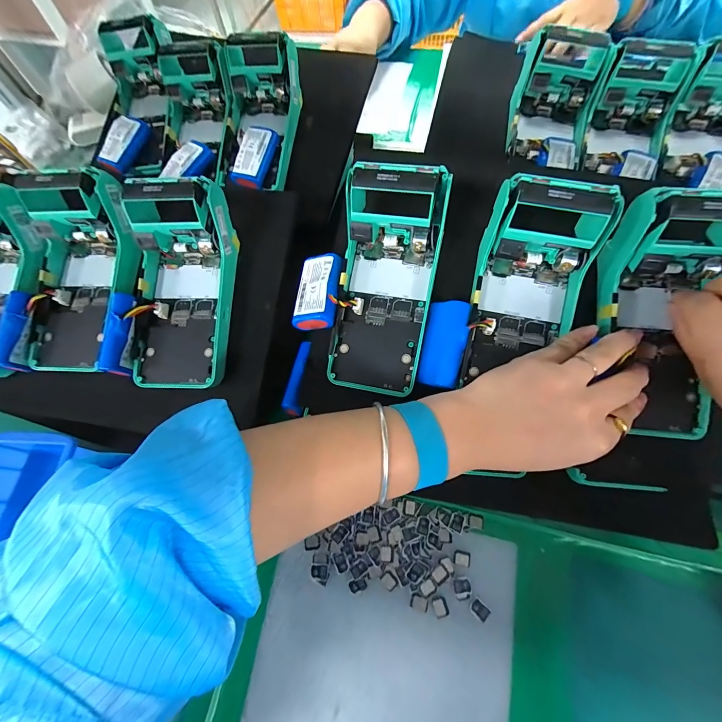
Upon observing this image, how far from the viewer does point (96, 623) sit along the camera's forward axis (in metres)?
0.128

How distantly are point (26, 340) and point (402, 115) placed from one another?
61.4 cm

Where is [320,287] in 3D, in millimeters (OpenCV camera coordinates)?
(-34, -61, 275)

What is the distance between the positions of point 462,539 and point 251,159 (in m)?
0.442

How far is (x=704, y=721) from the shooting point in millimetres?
239

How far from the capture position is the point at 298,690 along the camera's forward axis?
252 millimetres

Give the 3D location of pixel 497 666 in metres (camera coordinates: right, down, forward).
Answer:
(0.104, 0.234, 0.253)

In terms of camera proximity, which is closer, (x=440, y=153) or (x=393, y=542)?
(x=393, y=542)

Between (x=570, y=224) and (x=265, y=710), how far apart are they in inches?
17.03

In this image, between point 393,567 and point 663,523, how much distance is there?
0.727ft

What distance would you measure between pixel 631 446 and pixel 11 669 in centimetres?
37.1

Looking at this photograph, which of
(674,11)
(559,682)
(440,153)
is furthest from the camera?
(674,11)

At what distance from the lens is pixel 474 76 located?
39.7cm

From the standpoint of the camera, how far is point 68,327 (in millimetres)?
314

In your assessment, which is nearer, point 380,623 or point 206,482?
point 206,482

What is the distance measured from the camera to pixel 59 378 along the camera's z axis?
32.9cm

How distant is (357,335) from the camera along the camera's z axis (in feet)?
0.921

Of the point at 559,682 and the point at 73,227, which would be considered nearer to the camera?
the point at 559,682

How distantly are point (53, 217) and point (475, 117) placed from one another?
445 mm

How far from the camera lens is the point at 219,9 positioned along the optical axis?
6.090ft

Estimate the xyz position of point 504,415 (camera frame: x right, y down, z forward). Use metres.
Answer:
(0.090, 0.034, 0.208)

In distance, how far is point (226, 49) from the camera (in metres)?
0.371

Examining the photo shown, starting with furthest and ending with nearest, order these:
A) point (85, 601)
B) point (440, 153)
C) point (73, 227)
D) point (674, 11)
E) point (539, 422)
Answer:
point (674, 11) > point (440, 153) > point (73, 227) > point (539, 422) > point (85, 601)
